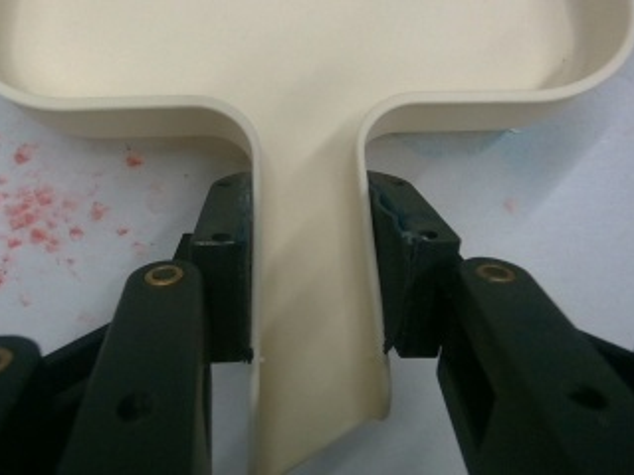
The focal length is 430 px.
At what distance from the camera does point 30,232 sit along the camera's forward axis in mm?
117

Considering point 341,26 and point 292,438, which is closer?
point 292,438

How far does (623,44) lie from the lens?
0.104m

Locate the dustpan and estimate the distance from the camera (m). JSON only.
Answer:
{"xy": [302, 60], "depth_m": 0.124}

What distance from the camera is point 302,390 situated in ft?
0.308

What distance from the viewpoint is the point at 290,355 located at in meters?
0.095

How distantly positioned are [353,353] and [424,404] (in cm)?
3.8

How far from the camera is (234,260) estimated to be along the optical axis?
65 mm

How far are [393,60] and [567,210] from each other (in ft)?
0.229

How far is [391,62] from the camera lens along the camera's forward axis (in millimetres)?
125

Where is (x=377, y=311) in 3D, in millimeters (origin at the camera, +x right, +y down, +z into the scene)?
(12, 15, 86)

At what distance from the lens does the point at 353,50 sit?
126mm

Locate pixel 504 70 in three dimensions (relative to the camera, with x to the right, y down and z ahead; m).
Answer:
(0.052, -0.047, 0.125)

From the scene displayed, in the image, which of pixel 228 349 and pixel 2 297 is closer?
pixel 228 349

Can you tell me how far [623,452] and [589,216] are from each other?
113mm

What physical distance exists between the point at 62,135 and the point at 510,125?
0.412 ft

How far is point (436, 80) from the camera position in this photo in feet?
0.405

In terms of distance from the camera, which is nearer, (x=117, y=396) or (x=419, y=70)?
(x=117, y=396)
